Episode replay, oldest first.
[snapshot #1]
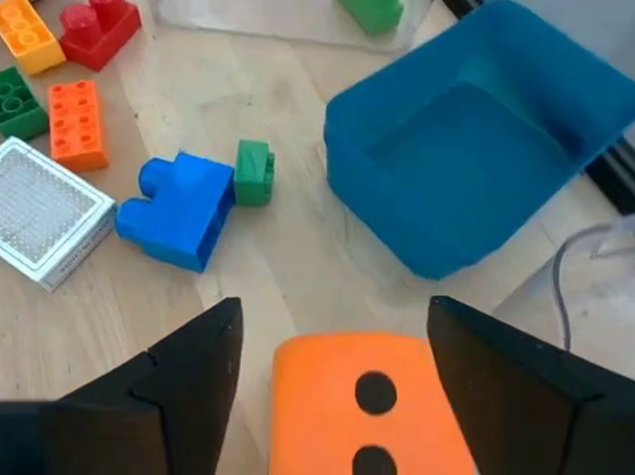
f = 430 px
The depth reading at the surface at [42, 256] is 24.0 centimetres.
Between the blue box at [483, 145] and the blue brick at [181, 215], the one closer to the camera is the blue brick.
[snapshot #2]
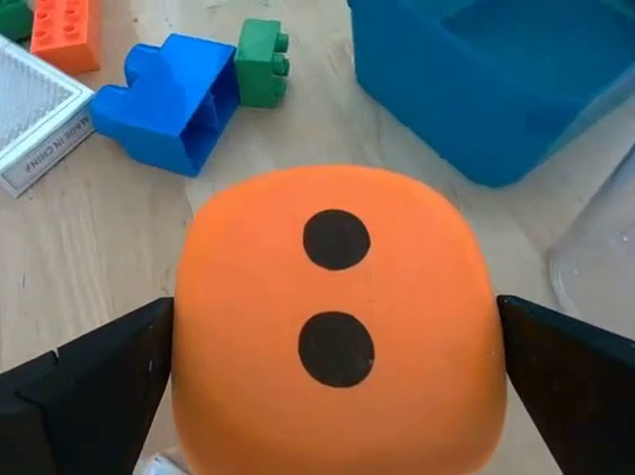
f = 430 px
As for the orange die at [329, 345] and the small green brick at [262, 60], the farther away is the small green brick.
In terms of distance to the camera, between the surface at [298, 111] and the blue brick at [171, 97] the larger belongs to the surface at [298, 111].
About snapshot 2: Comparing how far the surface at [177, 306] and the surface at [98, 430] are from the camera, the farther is the surface at [177, 306].
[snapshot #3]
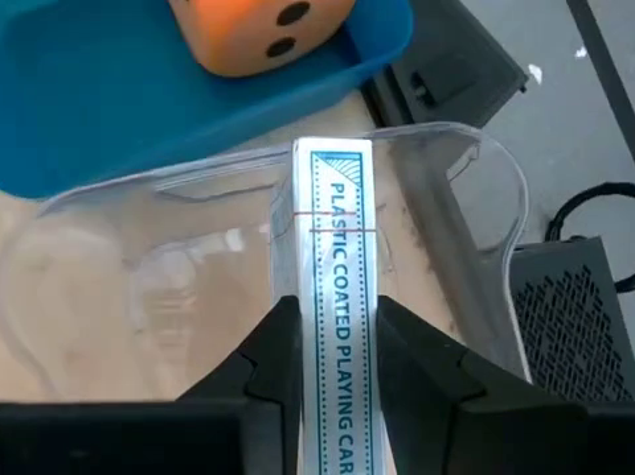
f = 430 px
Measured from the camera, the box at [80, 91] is 21.8 centimetres away.
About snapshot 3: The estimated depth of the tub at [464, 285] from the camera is 24.5 centimetres.
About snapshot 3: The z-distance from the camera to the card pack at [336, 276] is 9.4 centimetres.
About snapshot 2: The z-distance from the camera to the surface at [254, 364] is 8.9 centimetres.
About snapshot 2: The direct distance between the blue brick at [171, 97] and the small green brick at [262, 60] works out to 4.9 centimetres.
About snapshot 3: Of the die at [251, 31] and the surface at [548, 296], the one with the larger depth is the surface at [548, 296].
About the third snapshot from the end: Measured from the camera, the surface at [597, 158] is 33.4 centimetres away.
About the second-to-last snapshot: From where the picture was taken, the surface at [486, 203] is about 21.0 centimetres away.
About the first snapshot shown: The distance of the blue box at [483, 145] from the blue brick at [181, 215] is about 23.5 centimetres.
